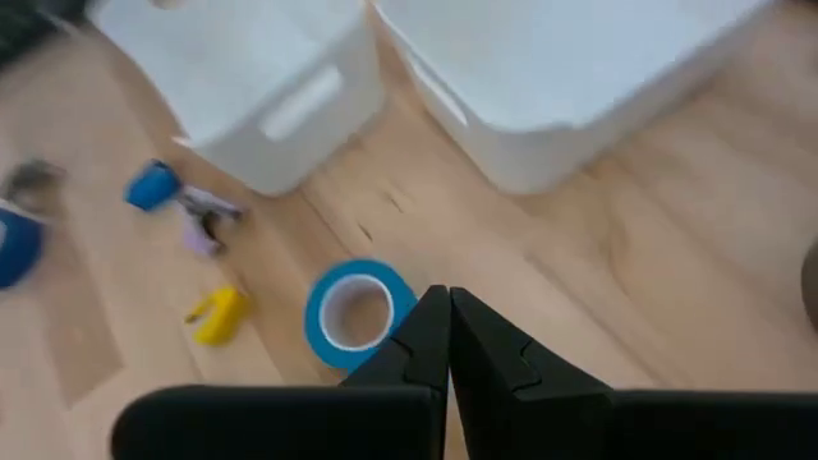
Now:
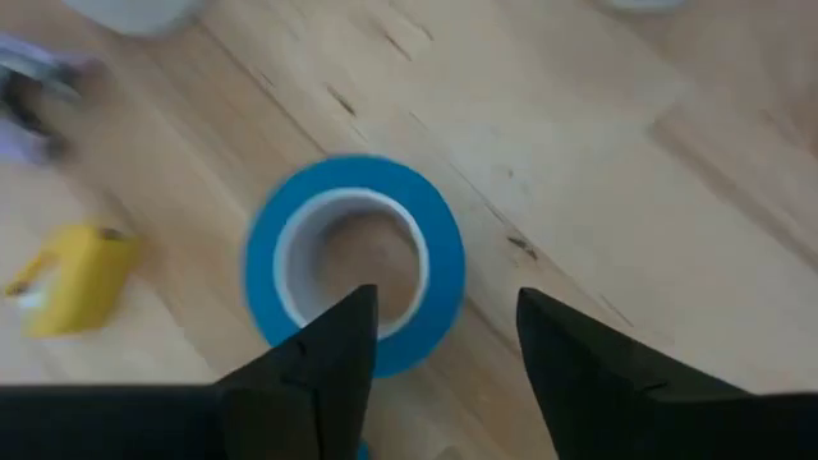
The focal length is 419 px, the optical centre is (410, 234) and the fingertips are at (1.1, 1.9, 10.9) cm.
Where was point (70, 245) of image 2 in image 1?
[223, 297]
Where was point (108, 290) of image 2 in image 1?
[232, 324]
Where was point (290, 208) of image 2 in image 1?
[331, 284]
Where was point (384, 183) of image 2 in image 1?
[375, 272]
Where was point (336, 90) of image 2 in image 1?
[364, 227]
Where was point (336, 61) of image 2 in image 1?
[366, 213]
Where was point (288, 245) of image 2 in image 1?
[327, 304]
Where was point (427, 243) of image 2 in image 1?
[392, 302]
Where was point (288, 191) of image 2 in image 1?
[331, 275]
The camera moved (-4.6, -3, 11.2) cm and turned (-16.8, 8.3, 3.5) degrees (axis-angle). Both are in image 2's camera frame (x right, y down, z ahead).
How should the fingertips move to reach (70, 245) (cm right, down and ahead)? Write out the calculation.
In image 1: (223, 297)
Lens distortion: small
Corrected for the turn = (223, 297) rotated by (16.8, -8.3, -3.5) degrees = (146, 187)
Shift in x = 146 - 70 = 76 px
Pixels from centre = 146 - 410 = -264 px
Depth = (focal length × move right - pixels from centre × move ahead) / shift = (419 × (-4.6) - (-264) × 11.2) / 76 = (-1927.4 - (-2956.8)) / 76 = 1029.4 / 76 = 13.5 cm
Right of the camera = (x - centre x) × depth / focal length = (70 - 410) × 13.5 / 419 = -11.0 cm
Down from the camera = (y - centre y) × depth / focal length = (245 - 234) × 13.5 / 419 = 0.4 cm
From the fingertips = (right, down, depth) - fingertips = (-11.0, 0.4, 13.5) - (1.1, 1.9, 10.9) = (-12.1, -1.5, 2.6) cm
Is that point where the fingertips would close? no
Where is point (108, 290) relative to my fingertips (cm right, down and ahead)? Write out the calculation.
In image 1: (232, 324)
Lens distortion: small
Corrected for the turn = (232, 324) rotated by (16.8, -8.3, -3.5) degrees = (163, 215)
Shift in y = 215 - 290 = -75 px
Pixels from centre = 215 - 234 = -19 px
Depth = (focal length × move down - pixels from centre × move ahead) / shift = (419 × (-3) - (-19) × 11.2) / (-75) = (-1257 - (-212.8)) / (-75) = -1044.2 / (-75) = 13.9 cm
Right of the camera = (x - centre x) × depth / focal length = (108 - 410) × 13.9 / 419 = -10.0 cm
Down from the camera = (y - centre y) × depth / focal length = (290 - 234) × 13.9 / 419 = 1.9 cm
From the fingertips = (right, down, depth) - fingertips = (-10.0, 1.9, 13.9) - (1.1, 1.9, 10.9) = (-11.1, 0.0, 3.0) cm
Is that point where the fingertips would close? no
